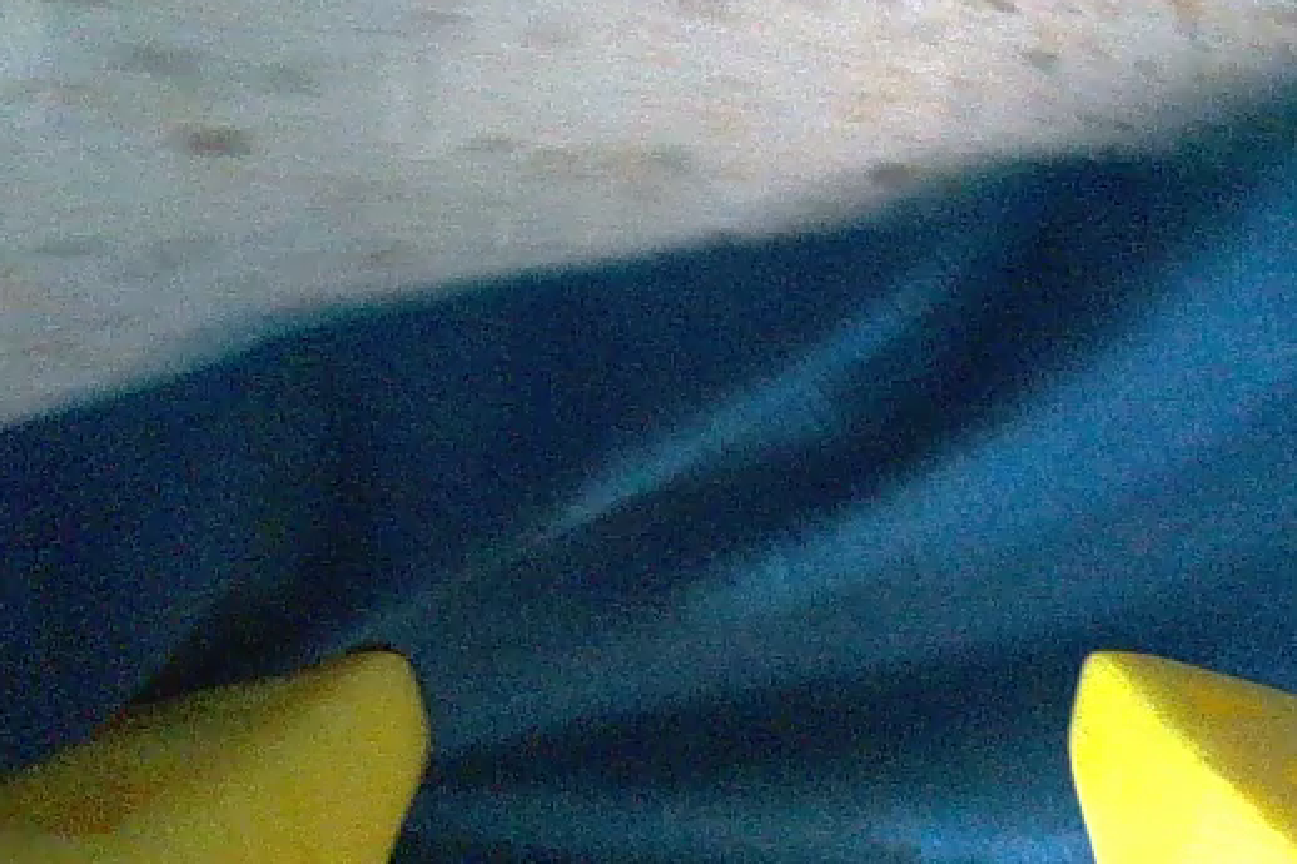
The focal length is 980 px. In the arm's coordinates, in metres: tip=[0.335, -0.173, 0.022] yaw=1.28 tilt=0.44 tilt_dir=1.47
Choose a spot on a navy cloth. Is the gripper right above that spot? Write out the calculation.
Navy cloth: at (747, 544)
Going straight down, the gripper lands at: (676, 608)
Error right in the image ≈ 0.008 m
Error up in the image ≈ 0.005 m
Image right, in the arm's axes = (cos(yaw), sin(yaw)) = (cos(1.28), sin(1.28)) = (0.287, 0.958)
Image up, in the arm's axes = (-sin(yaw), cos(yaw)) = (-0.958, 0.287)
Move = error right × image right + error up × image up = 0.008 × (0.287, 0.958) + 0.005 × (-0.958, 0.287) = (-0.002, 0.009) m
Goal = tip + move = (0.335, -0.173) + (-0.002, 0.009) = (0.333, -0.164) m
Length of the move = √((-0.002)² + 0.009²) = 0.009 m
Lined up (within 0.02 m)? 0.009 < 0.02, so yes
